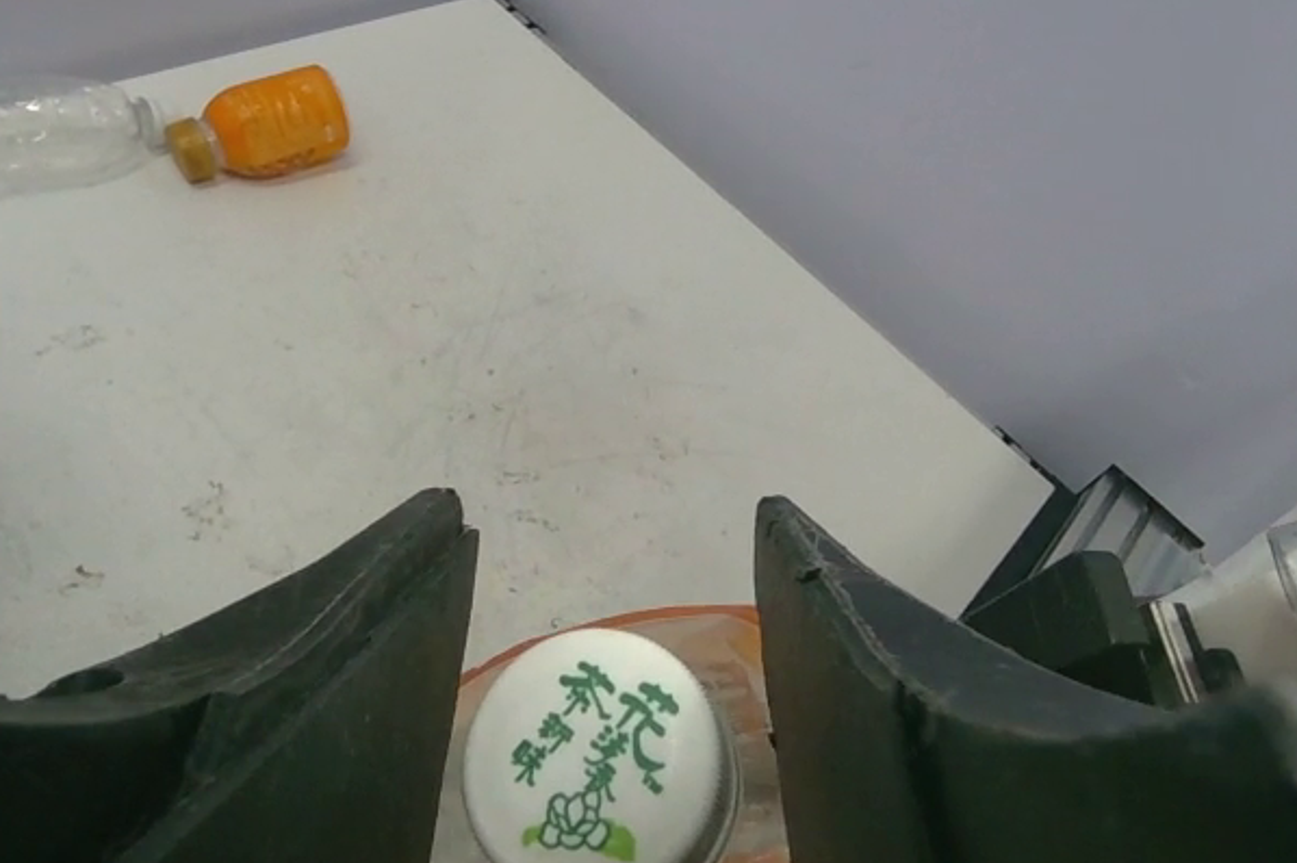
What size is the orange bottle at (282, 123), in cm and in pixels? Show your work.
Actual size ≈ 12.0 cm
Opposite edges: (173, 155), (344, 106)
Size in the image = √((344 − 173)² + (155 − 106)²) = 178 px
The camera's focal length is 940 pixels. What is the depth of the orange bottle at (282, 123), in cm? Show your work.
Distance from the camera = focal length × actual size ÷ size in the image = 940 × 12.0 ÷ 178 = 63.4 cm
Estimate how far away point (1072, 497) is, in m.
0.763
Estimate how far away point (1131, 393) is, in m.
0.731
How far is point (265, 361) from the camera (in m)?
0.590
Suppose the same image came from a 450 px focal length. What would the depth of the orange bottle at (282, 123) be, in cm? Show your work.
Distance from the camera = focal length × actual size ÷ size in the image = 450 × 12.0 ÷ 178 = 30.3 cm
